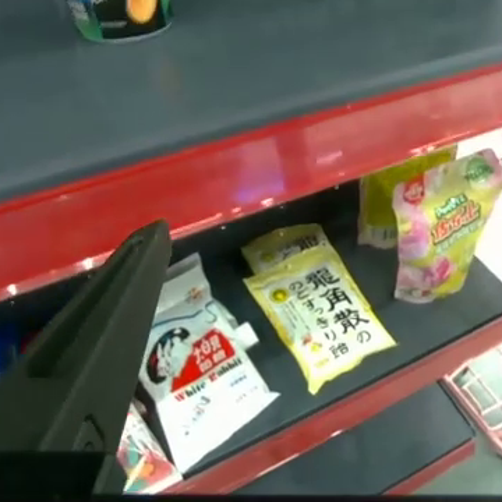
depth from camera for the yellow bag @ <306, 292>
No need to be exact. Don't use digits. twenty-five inches
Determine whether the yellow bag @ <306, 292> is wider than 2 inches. yes
